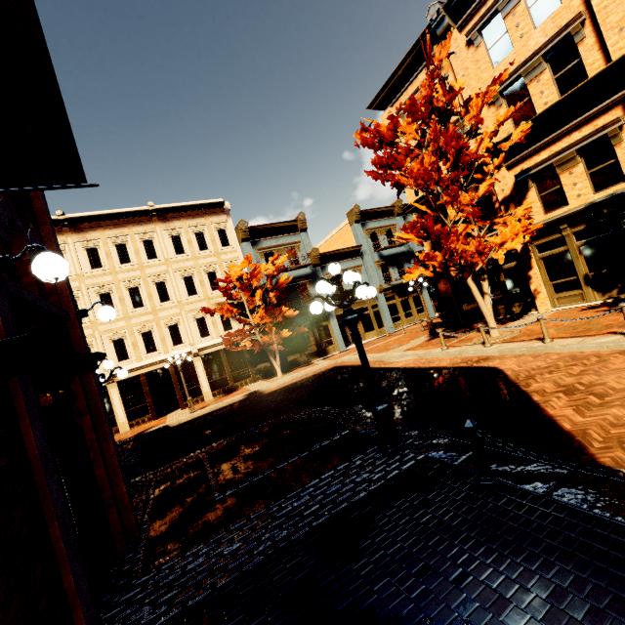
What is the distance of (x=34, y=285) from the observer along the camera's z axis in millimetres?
4652

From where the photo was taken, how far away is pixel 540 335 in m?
10.8

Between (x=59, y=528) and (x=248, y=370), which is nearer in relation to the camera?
(x=59, y=528)

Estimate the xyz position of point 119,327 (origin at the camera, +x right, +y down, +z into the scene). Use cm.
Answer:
(-1198, 94, 1941)

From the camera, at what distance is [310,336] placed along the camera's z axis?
24.2 metres

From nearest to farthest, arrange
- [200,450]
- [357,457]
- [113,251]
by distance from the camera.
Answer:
[357,457] < [200,450] < [113,251]

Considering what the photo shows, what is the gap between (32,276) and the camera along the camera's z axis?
4660mm

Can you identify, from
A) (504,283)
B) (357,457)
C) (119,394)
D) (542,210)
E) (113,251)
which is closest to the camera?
(357,457)

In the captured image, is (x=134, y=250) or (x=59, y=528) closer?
(x=59, y=528)

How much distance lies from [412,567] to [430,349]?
39.7 ft

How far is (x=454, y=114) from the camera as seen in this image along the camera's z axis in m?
12.6

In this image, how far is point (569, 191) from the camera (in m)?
12.8

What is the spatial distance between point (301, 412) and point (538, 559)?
333 inches

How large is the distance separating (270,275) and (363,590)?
18.0 m

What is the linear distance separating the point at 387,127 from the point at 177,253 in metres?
15.6

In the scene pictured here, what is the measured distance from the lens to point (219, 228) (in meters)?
23.1

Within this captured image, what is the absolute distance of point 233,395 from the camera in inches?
778

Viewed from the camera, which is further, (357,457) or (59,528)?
(357,457)

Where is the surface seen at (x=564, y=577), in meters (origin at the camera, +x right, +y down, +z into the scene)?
(2.17, 2.28, 2.69)

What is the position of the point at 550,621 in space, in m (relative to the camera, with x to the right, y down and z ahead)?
(1.82, 2.37, 2.39)

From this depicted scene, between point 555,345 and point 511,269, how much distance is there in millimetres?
7841

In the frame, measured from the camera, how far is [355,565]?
3.49 meters

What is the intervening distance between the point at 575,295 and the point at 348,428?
12501mm
